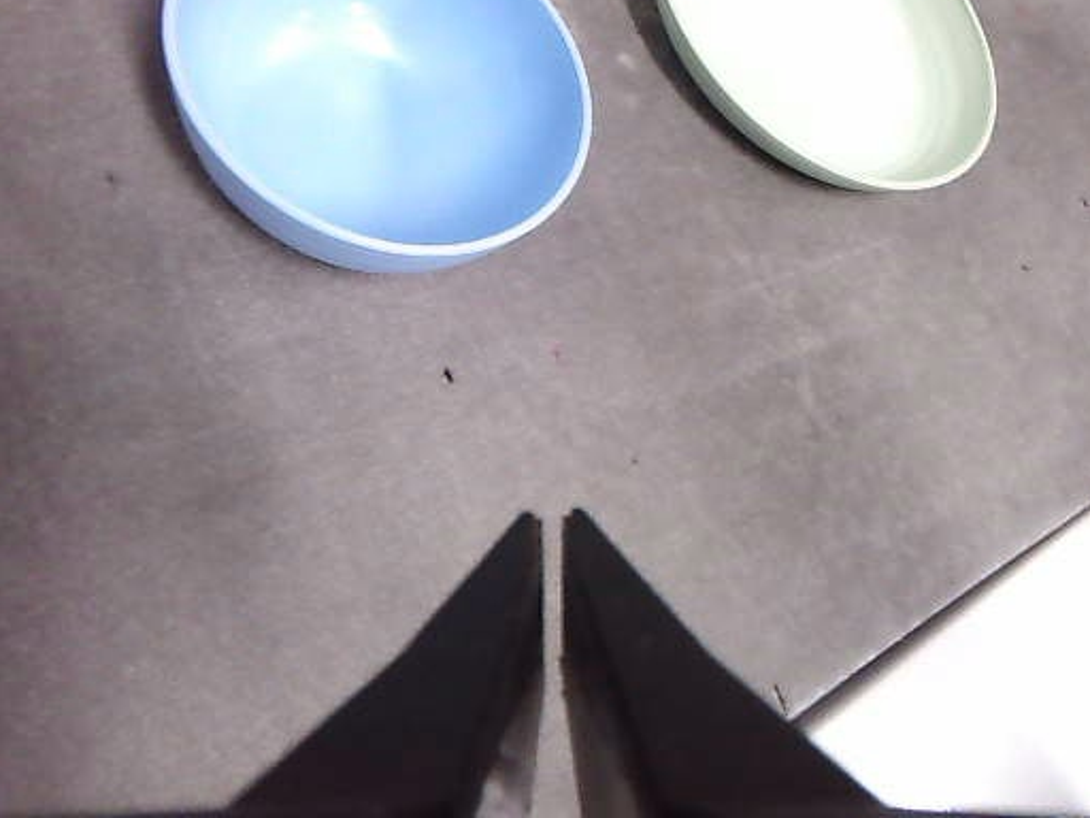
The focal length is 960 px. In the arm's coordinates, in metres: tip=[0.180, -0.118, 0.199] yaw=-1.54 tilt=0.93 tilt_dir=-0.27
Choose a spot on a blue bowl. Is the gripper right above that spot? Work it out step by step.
Blue bowl: pixel (380, 82)
Where the gripper would land: (314, 715)
Error right in the image ≈ -0.007 m (measured in the arm's xy plane; from this camera angle, the point appears right of the landing spot)
Error up in the image ≈ 0.210 m
Image right, in the arm's axes = (cos(yaw), sin(yaw)) = (cos(-1.54), sin(-1.54)) = (0.031, -1.000)
Image up, in the arm's axes = (-sin(yaw), cos(yaw)) = (1.000, 0.031)
Move = error right * image right + error up * image up = -0.007 * (0.031, -1.000) + 0.210 * (1.000, 0.031) = (0.210, 0.014) m
New position = tip + move = (0.180, -0.118) + (0.210, 0.014) = (0.390, -0.104) m
Distance to move = sqrt(0.210^2 + 0.014^2) = 0.210 m
Lined up (within 0.02 m)? 0.210 >= 0.02, so no
